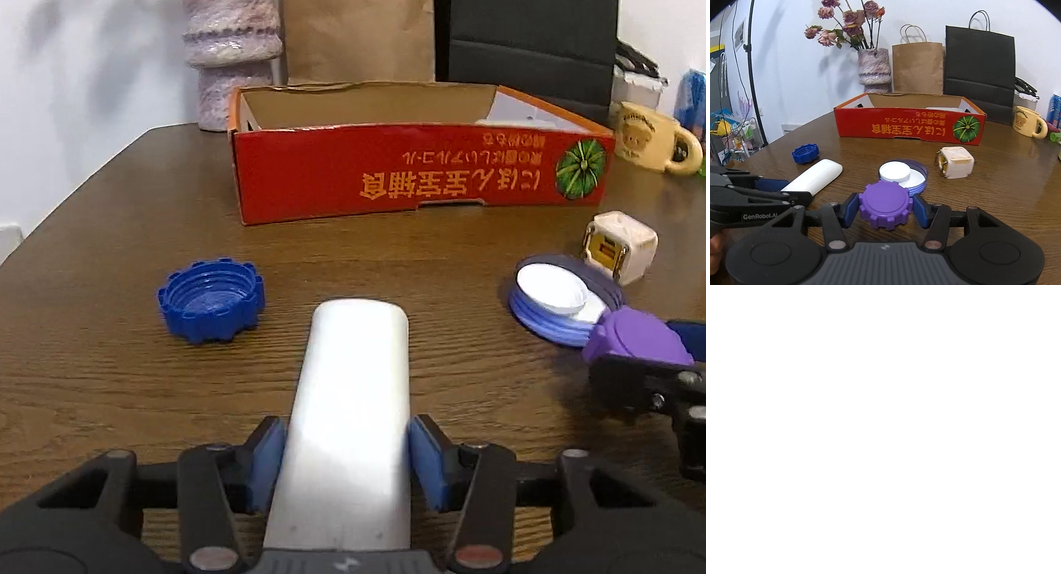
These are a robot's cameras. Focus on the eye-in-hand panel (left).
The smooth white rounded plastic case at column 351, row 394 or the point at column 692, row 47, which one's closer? the smooth white rounded plastic case at column 351, row 394
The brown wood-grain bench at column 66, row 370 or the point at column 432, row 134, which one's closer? the brown wood-grain bench at column 66, row 370
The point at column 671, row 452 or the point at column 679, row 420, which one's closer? the point at column 679, row 420
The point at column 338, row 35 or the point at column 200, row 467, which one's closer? the point at column 200, row 467
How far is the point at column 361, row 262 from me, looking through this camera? 27.8 cm
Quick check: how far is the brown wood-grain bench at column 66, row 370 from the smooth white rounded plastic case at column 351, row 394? 15.0 cm
